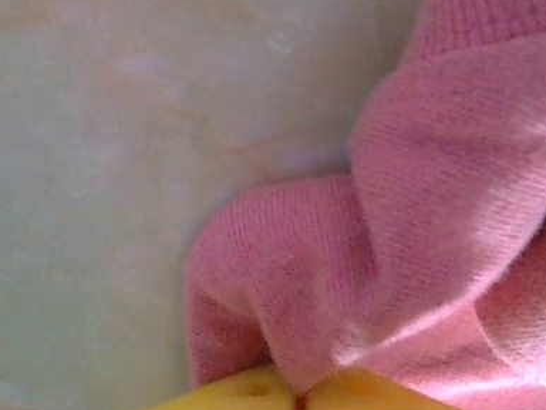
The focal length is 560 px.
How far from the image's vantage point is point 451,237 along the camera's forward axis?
65 millimetres

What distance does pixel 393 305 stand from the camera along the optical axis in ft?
0.228

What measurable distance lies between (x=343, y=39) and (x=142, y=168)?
31 mm

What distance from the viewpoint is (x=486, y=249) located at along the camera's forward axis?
0.065 m

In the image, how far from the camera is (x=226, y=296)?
0.078m

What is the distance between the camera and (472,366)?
0.308 ft

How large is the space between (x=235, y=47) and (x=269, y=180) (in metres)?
0.019

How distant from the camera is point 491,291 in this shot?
0.248ft

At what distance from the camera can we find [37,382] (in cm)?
8.0

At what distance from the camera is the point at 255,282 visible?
0.246ft

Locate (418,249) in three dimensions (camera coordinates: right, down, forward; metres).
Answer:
(0.017, 0.005, 0.067)

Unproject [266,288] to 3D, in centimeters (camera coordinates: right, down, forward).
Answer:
(-0.1, 1.1, 7.5)

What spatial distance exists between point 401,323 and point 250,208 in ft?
0.081
